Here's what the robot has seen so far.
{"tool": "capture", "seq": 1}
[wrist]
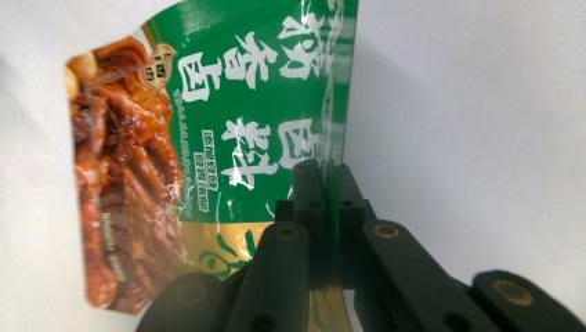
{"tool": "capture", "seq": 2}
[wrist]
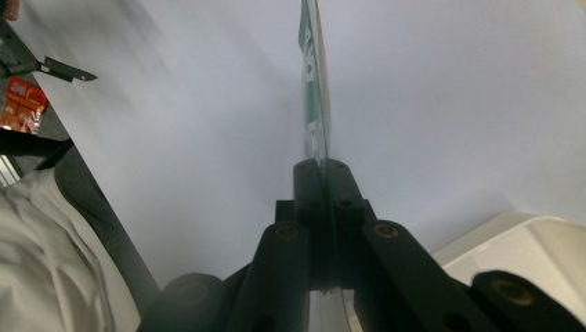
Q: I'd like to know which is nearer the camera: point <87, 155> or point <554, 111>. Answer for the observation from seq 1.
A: It's point <554, 111>.
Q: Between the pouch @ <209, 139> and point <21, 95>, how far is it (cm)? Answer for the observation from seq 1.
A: roughly 14.8 centimeters
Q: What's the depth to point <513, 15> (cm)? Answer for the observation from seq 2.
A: Looks like 27.2 centimeters.
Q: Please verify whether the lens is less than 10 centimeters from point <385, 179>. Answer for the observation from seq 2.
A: no
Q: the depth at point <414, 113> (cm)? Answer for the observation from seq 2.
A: 28.9 centimeters or so.
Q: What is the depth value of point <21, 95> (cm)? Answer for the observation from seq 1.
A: Around 20.5 centimeters.
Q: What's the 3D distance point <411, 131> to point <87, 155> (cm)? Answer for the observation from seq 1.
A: 18.3 centimeters
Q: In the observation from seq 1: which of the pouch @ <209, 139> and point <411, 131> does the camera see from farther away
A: The pouch @ <209, 139> is the more distant one.
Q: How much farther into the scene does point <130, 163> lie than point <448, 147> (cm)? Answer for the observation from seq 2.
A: Estimated 5.7 centimeters.
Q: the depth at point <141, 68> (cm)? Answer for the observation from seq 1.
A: 17.2 centimeters.
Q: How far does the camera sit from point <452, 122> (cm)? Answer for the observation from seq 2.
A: About 28.4 centimeters from the camera.
